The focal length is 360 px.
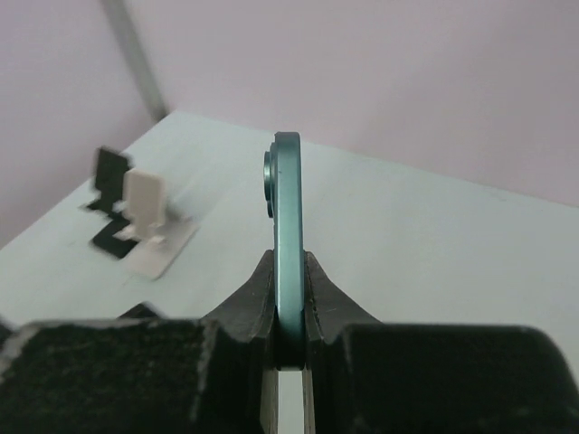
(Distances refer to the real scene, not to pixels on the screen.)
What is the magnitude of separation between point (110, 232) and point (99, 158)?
12.0 centimetres

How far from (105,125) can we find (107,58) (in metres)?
0.129

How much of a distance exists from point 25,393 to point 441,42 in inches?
20.89

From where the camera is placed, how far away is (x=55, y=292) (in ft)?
1.638

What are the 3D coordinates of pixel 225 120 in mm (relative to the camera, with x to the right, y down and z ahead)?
(-144, -210, 750)

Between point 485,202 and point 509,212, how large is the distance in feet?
0.116

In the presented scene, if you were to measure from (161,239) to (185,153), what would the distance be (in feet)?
0.864

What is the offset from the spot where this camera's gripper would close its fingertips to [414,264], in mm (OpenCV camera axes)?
(165, 44, 329)

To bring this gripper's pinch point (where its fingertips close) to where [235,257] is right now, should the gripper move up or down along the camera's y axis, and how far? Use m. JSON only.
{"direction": "down", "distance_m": 0.038}

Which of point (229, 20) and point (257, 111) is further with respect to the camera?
point (257, 111)

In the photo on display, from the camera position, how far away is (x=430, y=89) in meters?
0.501

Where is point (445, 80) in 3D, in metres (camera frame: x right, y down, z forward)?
(0.209, -0.191, 0.483)

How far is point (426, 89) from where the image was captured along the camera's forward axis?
0.503 meters

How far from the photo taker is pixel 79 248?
1.808 feet

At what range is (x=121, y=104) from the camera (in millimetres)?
739

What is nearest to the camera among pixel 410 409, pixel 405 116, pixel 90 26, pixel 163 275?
pixel 410 409

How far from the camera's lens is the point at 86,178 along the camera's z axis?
71.8 cm

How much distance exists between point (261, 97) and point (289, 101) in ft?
0.196

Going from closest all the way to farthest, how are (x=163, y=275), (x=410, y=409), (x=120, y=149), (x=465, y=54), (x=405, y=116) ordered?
(x=410, y=409) → (x=465, y=54) → (x=163, y=275) → (x=405, y=116) → (x=120, y=149)

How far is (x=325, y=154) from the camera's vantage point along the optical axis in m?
0.651

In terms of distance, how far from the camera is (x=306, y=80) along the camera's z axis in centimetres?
58.7

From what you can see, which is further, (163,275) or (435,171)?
(435,171)

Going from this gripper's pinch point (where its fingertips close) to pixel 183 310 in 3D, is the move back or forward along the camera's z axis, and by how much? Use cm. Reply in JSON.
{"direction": "forward", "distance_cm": 31.3}

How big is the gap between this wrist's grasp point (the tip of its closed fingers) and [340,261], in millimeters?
352

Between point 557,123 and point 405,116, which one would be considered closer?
point 557,123

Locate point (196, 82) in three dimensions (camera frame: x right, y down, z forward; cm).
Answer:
(-19.6, -27.6, 71.1)

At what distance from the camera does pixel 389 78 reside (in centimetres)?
51.7
